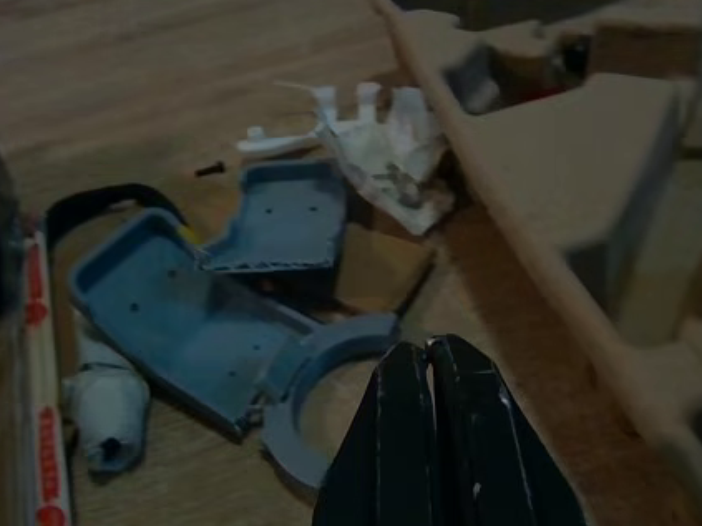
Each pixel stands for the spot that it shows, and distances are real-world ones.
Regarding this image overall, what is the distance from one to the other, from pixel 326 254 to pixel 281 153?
0.336 ft

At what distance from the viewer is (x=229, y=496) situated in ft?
0.669

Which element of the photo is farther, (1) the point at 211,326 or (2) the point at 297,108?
(2) the point at 297,108

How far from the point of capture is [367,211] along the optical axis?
0.288m

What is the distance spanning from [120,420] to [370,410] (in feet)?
0.511

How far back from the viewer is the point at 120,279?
0.811 ft

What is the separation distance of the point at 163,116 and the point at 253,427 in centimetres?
22.3

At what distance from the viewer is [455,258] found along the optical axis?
0.265 meters

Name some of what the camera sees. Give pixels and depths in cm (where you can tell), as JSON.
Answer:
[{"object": "grey ring", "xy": [319, 399]}, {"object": "crumpled white plastic scrap", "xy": [380, 151], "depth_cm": 29.6}]

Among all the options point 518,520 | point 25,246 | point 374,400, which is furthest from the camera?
point 25,246

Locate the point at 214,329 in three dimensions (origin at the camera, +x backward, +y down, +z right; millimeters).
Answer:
(-248, 24, -49)

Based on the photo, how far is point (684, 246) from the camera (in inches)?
9.45

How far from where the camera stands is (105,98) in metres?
0.411

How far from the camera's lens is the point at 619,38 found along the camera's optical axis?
280mm

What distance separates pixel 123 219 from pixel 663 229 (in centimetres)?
22.6

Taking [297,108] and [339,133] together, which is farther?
[297,108]

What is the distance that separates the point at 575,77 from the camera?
1.007 feet

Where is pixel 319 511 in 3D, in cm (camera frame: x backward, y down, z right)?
(-7.3, 2.7, -0.3)
